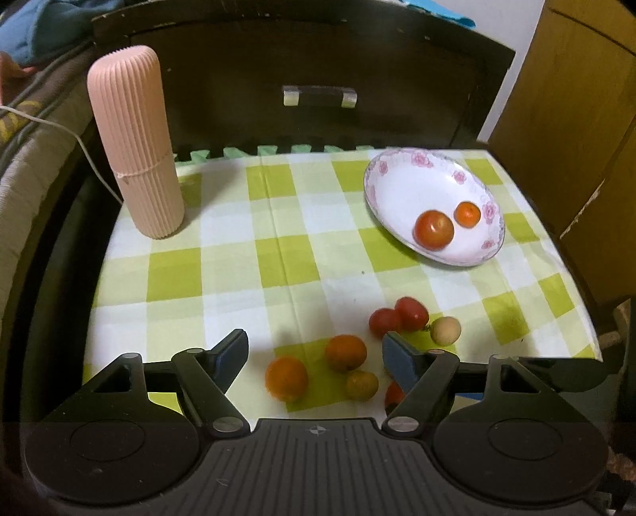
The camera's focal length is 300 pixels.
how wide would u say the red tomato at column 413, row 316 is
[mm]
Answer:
The red tomato at column 413, row 316: about 24mm.
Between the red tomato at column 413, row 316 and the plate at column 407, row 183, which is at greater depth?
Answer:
Farther: the plate
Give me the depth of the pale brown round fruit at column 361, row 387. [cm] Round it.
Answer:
It's 21cm away.
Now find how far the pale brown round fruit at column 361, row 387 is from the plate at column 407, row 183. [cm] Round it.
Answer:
26cm
